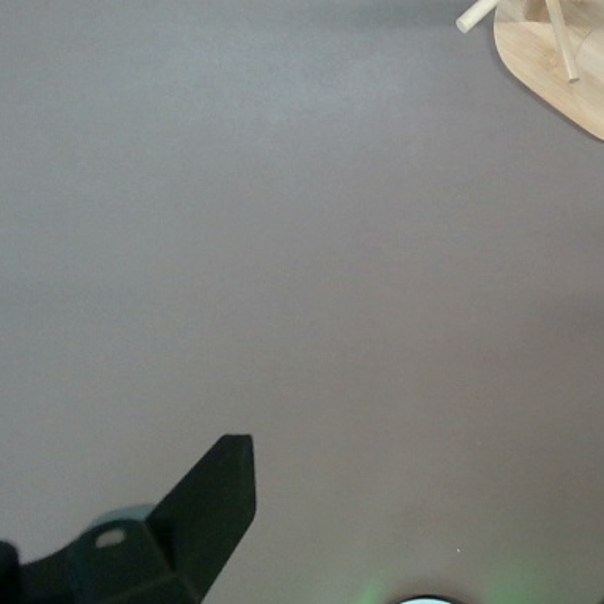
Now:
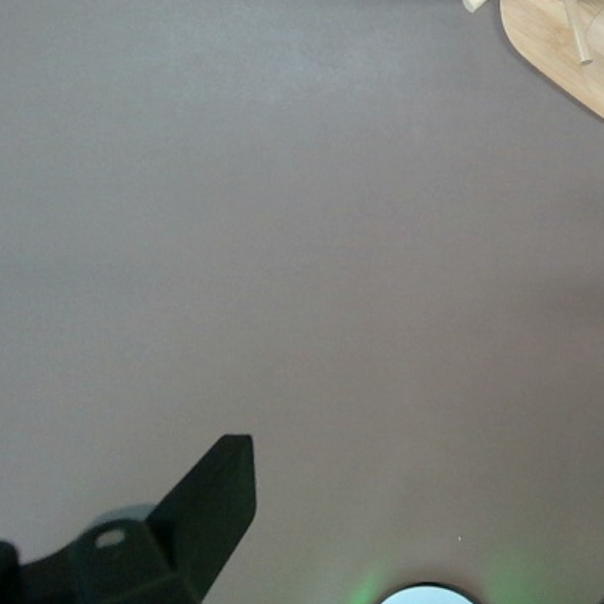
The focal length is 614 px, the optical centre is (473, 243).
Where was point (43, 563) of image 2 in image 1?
on the gripper
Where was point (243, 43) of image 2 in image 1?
[248, 66]
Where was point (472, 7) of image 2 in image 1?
[464, 27]
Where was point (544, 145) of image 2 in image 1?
[537, 162]
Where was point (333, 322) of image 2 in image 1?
[333, 334]
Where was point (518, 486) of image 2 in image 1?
[515, 496]
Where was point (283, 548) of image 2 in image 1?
[283, 560]
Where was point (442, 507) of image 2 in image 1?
[440, 518]
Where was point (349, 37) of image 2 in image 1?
[349, 59]
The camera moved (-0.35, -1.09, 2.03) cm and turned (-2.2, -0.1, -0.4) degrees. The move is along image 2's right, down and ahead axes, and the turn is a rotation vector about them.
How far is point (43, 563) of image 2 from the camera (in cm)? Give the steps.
In image 1: it moves with the camera, so can't triangulate
Depth ≈ 10.6 cm
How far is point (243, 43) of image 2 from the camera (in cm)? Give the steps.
In image 1: (248, 66)
Lens distortion: small
Corrected for the turn = (248, 66) rotated by (2.2, 0.1, 0.4) degrees = (248, 39)
Parallax in x = 248 - 243 = 5 px, too small to triangulate
Depth ≈ 59.3 cm
